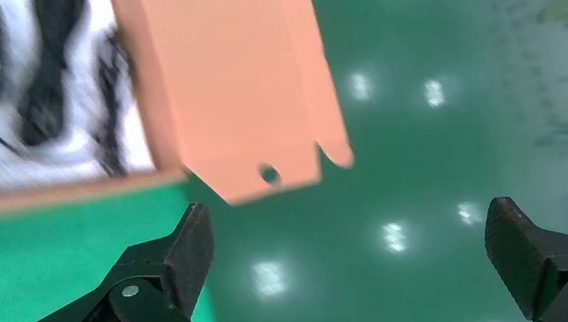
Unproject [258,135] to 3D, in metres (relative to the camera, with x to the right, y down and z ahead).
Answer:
(-0.027, -0.028, 0.496)

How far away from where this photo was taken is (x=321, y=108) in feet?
1.82

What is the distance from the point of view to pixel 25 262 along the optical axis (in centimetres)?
38.4

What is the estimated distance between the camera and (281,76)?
534 millimetres

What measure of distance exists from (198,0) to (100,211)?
0.818ft

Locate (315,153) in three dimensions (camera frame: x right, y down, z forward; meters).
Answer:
(0.039, -0.009, 0.531)

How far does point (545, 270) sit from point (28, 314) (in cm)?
40.1

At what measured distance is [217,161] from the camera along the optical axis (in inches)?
18.35

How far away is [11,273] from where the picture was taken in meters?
0.38

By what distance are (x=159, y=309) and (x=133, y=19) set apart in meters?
0.45

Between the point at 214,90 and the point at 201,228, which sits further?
the point at 214,90

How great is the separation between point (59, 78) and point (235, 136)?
0.584 ft

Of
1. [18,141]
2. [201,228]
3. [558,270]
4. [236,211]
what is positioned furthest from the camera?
[236,211]

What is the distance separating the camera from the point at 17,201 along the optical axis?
0.39 metres

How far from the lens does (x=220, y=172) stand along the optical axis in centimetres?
46.5

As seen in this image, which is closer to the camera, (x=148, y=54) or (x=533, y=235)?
(x=533, y=235)

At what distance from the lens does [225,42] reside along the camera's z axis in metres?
0.50

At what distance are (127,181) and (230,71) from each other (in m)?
0.16

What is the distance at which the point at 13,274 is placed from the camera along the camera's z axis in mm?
377

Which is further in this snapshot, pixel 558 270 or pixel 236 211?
pixel 236 211

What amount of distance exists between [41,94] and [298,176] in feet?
0.88

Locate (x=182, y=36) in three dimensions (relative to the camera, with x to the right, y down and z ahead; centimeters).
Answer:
(-10.5, -13.0, 47.7)

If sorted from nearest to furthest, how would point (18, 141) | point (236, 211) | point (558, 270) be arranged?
point (558, 270), point (18, 141), point (236, 211)
